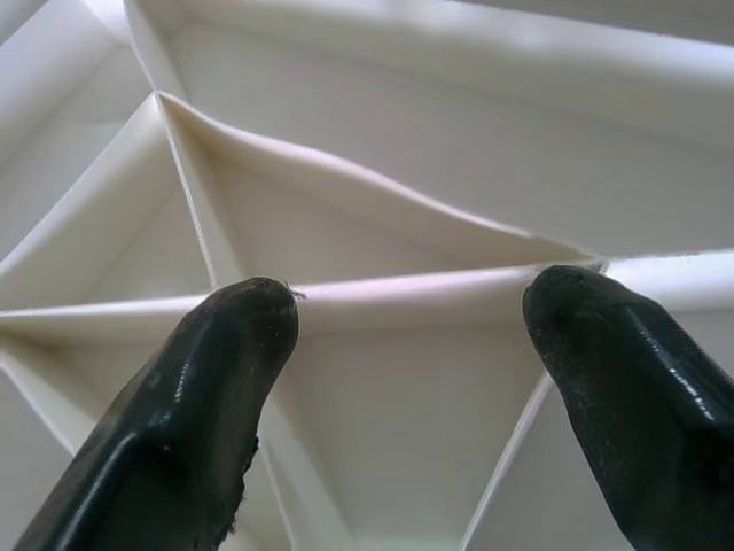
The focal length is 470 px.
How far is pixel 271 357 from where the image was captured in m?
0.09

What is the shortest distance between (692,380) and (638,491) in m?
0.02

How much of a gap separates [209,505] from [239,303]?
3.2 cm

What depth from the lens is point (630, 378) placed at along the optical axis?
6.6 centimetres

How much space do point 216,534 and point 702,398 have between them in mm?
68

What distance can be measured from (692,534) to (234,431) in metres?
0.06

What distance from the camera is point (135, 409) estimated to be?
0.06 m

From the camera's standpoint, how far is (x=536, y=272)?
0.10 meters

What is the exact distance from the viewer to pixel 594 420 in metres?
0.08

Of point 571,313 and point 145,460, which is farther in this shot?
point 571,313

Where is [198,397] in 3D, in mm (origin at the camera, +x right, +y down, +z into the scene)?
(-23, 16, 61)

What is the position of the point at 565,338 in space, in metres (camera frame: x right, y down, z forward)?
(0.035, 0.012, 0.083)

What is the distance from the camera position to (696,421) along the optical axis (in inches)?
2.20

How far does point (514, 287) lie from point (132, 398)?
0.253 ft

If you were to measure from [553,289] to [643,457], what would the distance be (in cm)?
3.3

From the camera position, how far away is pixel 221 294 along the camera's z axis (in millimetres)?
82

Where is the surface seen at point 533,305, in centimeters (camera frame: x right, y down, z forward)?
(3.3, 0.7, 9.6)

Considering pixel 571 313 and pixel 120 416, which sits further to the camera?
pixel 571 313

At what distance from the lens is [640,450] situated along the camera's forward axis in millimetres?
66

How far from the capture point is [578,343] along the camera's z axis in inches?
3.11
